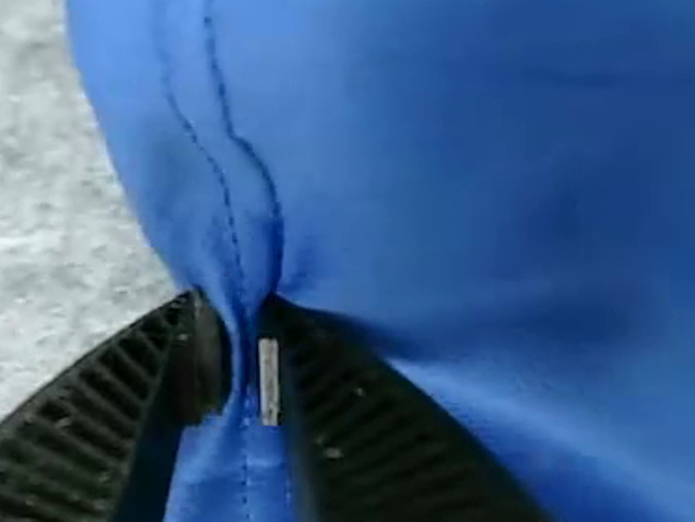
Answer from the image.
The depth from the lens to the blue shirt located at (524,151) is 10.7 centimetres.
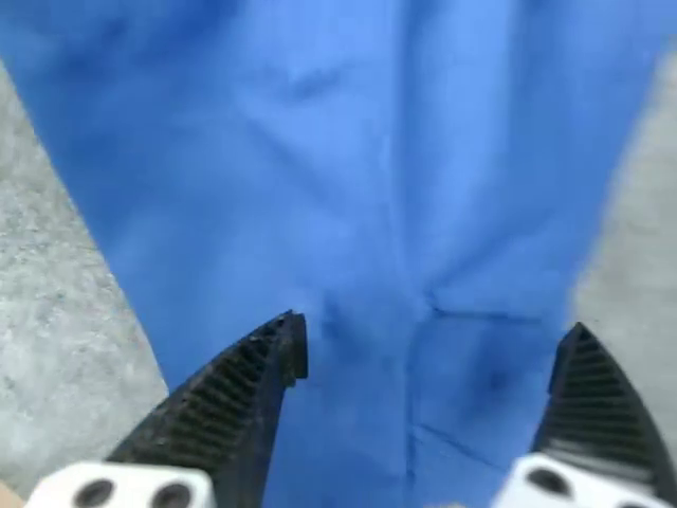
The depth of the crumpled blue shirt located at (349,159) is 15.2 centimetres.
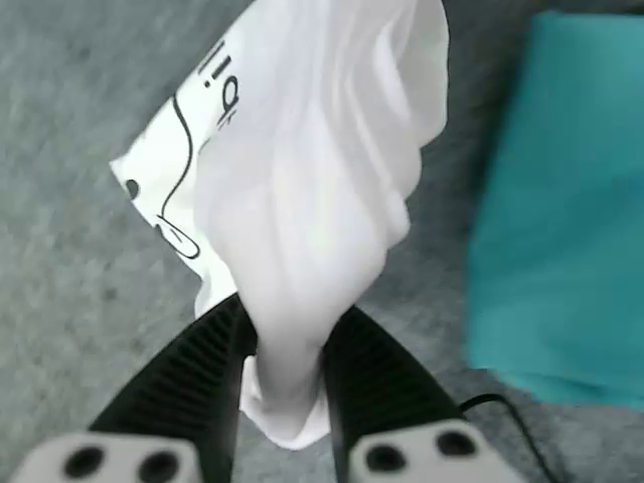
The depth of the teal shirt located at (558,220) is 17.3 centimetres.
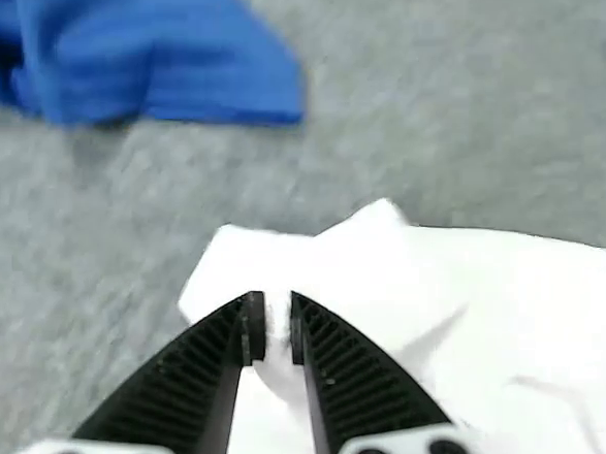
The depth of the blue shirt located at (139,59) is 19.5 centimetres.
